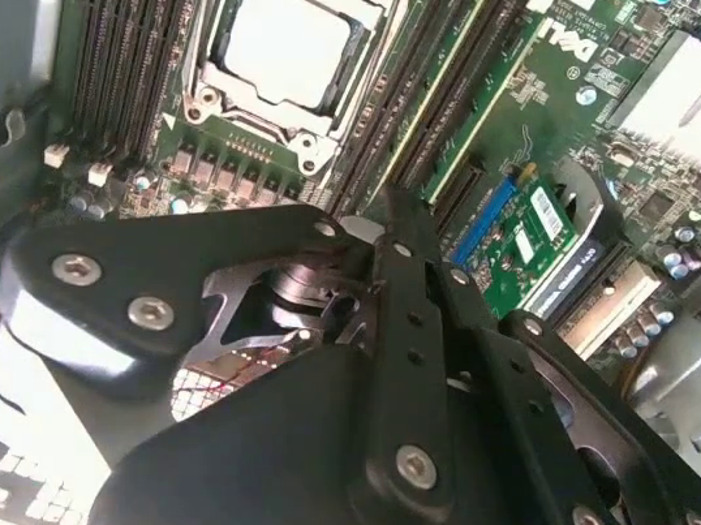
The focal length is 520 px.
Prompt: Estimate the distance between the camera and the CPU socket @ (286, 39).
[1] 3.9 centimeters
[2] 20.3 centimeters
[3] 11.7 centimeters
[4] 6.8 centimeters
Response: 2

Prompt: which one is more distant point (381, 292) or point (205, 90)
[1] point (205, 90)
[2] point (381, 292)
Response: 1

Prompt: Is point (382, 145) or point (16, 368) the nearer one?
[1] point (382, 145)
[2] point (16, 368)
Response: 2

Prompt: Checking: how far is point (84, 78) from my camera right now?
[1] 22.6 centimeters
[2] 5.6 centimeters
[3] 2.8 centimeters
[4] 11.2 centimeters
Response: 1

